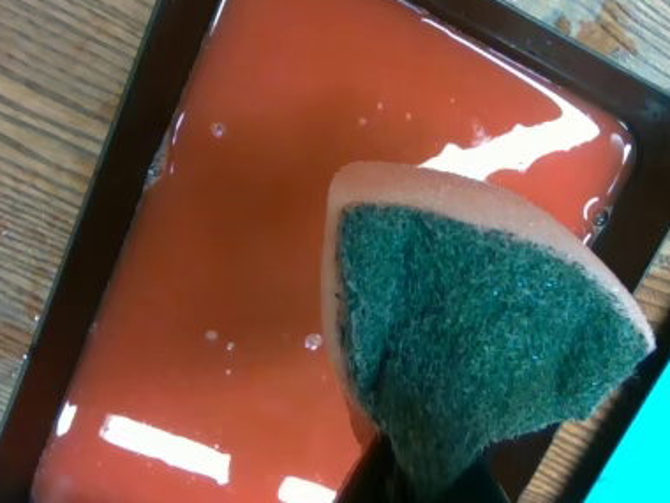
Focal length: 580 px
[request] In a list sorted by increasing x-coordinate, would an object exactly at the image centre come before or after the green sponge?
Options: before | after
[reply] before
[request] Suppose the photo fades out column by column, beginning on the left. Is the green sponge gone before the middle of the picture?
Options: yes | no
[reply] no
